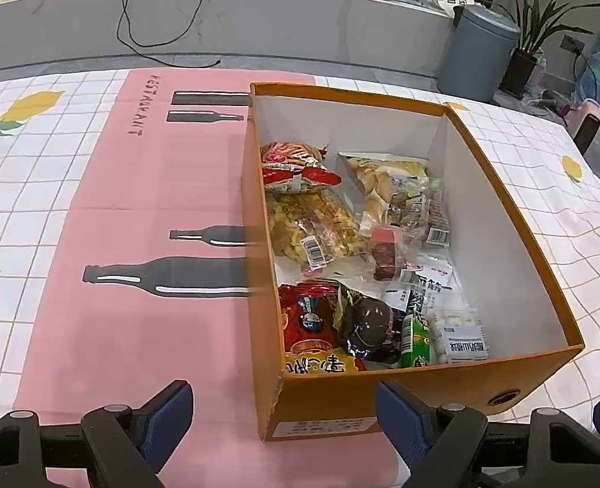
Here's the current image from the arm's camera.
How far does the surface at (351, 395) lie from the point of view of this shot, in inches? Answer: 8.9 in from the camera.
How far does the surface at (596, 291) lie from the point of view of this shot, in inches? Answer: 16.3 in from the camera.
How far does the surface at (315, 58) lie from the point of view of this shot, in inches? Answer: 63.5 in from the camera.
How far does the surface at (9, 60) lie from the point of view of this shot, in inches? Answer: 53.4 in from the camera.
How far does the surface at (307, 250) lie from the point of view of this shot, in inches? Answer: 14.5 in from the camera.
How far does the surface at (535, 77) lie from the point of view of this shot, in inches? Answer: 70.2 in from the camera.
